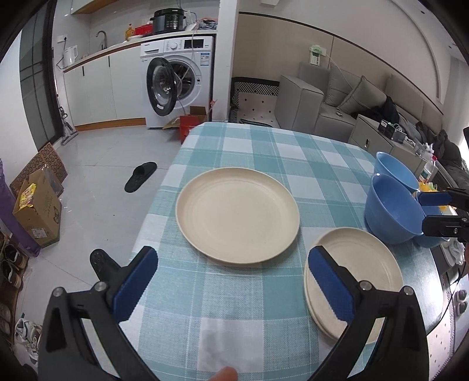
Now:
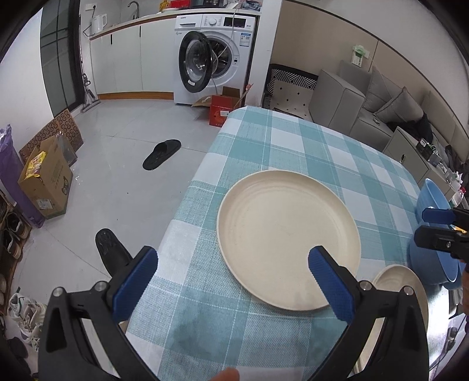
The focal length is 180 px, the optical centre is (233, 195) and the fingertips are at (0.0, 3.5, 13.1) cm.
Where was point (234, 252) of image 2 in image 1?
[192, 230]
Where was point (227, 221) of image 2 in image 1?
[185, 209]
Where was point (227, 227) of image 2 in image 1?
[185, 214]
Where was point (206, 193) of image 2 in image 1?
[170, 193]
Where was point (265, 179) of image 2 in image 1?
[212, 176]
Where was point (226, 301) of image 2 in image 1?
[187, 265]
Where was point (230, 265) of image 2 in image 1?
[189, 239]
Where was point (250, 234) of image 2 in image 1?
[203, 216]
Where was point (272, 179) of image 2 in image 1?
[219, 176]
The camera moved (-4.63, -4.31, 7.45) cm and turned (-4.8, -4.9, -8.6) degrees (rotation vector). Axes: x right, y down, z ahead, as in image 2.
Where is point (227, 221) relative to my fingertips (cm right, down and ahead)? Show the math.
In image 1: (185, 209)
Lens distortion: small
Without the rotation = (185, 209) rotated by (4.8, 4.9, 8.6) degrees = (201, 188)
Shift in y = 188 − 221 = -33 px
Pixels from centre = 188 − 195 = -7 px
Depth = (focal length × move down − pixels from centre × move ahead) ÷ shift = (180 × (-4.31) − (-7) × 7.45) ÷ (-33) = (-775.8 − (-52.15)) ÷ (-33) = -723.65 ÷ (-33) = 21.9 cm
Right of the camera = (x − centre x) × depth ÷ focal length = (227 − 233) × 21.9 ÷ 180 = -0.7 cm
Down from the camera = (y − centre y) × depth ÷ focal length = (221 − 195) × 21.9 ÷ 180 = 3.2 cm
From the fingertips = (right, down, depth) − fingertips = (-0.7, 3.2, 21.9) − (0.0, 3.5, 13.1) = (-0.7, -0.3, 8.8) cm
Between the fingers? no
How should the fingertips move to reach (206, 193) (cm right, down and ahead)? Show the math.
In image 1: (170, 193)
Lens distortion: small
Without the rotation = (170, 193) rotated by (4.8, 4.9, 8.6) degrees = (189, 170)
Shift in y = 170 − 193 = -23 px
Pixels from centre = 170 − 195 = -25 px
Depth = (focal length × move down − pixels from centre × move ahead) ÷ shift = (180 × (-4.31) − (-25) × 7.45) ÷ (-23) = (-775.8 − (-186.25)) ÷ (-23) = -589.55 ÷ (-23) = 25.6 cm
Right of the camera = (x − centre x) × depth ÷ focal length = (206 − 233) × 25.6 ÷ 180 = -3.8 cm
Down from the camera = (y − centre y) × depth ÷ focal length = (193 − 195) × 25.6 ÷ 180 = -0.3 cm
From the fingertips = (right, down, depth) − fingertips = (-3.8, -0.3, 25.6) − (0.0, 3.5, 13.1) = (-3.8, -3.8, 12.5) cm
Between the fingers? no
